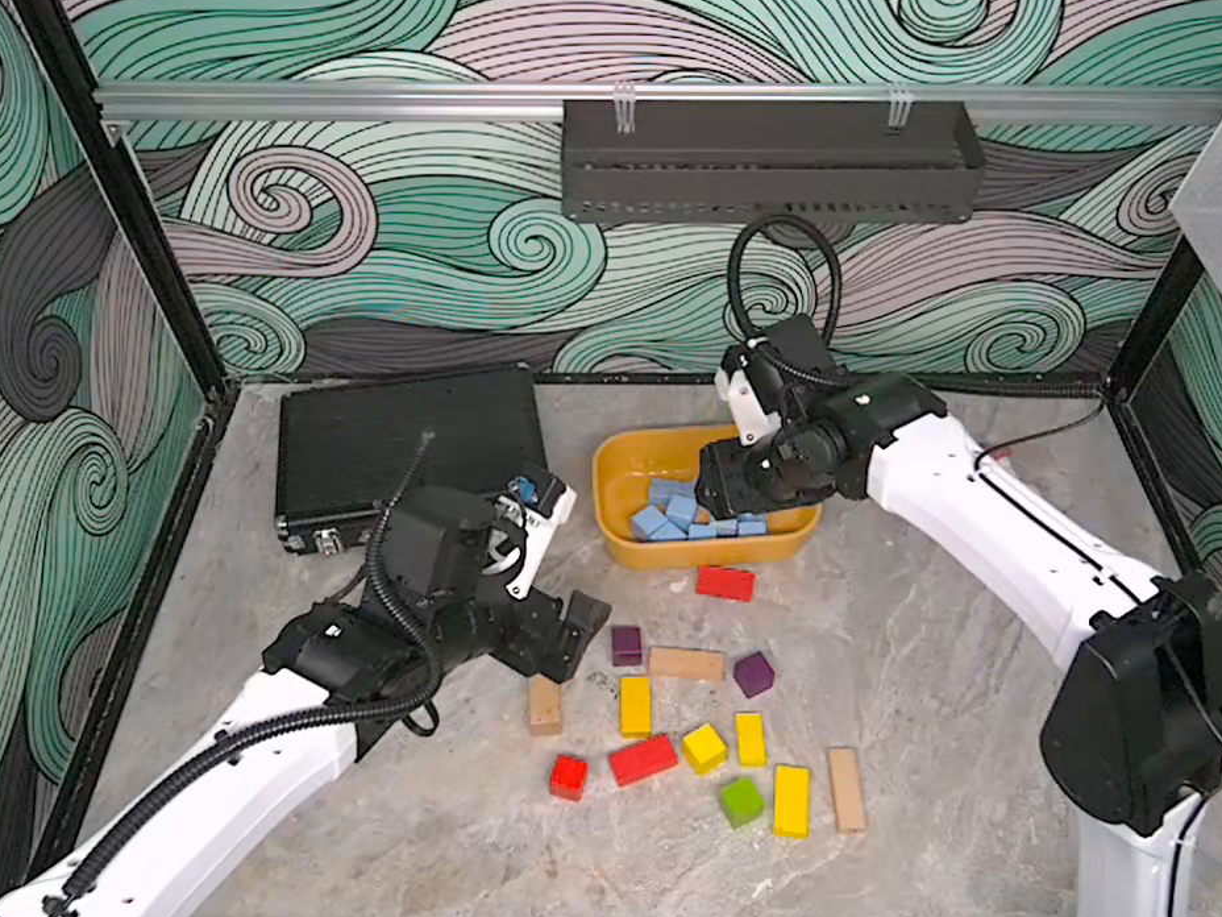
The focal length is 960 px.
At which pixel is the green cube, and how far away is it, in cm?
(743, 801), 87.3 cm
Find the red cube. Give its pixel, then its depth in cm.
(566, 774), 89.1 cm
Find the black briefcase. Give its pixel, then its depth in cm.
(443, 432), 110.9 cm
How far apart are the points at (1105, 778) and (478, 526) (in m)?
0.390
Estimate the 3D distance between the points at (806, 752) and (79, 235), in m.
0.900
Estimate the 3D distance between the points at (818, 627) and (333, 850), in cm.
51.7
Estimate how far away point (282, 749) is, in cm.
50.0
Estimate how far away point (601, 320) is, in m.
1.206
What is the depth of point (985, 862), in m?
0.852
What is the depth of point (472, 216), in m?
1.101
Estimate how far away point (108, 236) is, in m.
1.047
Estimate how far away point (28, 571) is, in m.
0.904
